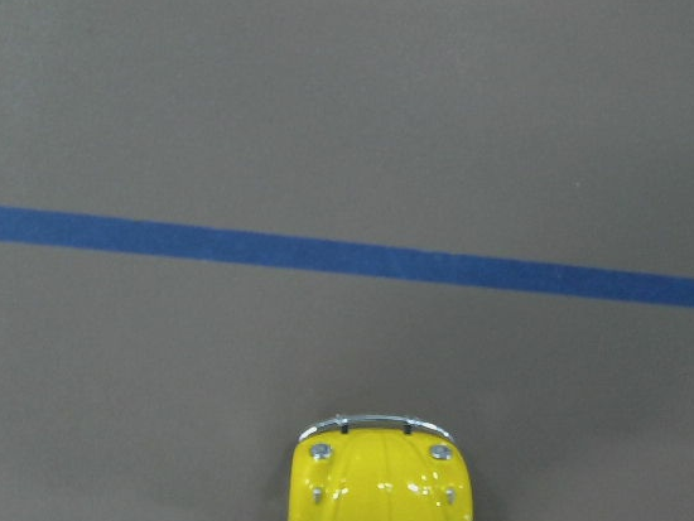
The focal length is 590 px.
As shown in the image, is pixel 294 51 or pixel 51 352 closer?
pixel 51 352

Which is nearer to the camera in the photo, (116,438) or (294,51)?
(116,438)

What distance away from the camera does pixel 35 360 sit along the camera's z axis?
0.167 meters

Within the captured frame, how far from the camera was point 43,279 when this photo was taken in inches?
6.75

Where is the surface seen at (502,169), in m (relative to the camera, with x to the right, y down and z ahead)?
(0.053, -0.031, 0.200)

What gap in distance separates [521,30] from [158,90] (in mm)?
127

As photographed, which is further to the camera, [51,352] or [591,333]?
[591,333]

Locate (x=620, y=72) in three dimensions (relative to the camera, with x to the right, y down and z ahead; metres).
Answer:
(0.098, -0.068, 0.214)

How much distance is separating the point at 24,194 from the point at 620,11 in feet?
0.702

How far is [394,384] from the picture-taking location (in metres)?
0.183

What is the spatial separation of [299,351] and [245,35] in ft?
0.343

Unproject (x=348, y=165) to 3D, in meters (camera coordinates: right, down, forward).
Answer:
(0.001, -0.031, 0.192)

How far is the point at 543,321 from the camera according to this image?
194 mm

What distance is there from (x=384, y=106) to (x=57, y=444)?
0.476 ft

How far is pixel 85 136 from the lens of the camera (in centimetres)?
18.0

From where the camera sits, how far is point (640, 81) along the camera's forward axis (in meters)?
0.214

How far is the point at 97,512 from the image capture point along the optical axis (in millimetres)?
164

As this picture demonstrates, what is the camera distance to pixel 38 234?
0.173 m

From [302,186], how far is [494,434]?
0.100 metres

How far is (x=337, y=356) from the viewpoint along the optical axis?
0.181 meters

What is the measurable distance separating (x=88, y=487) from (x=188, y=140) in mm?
107
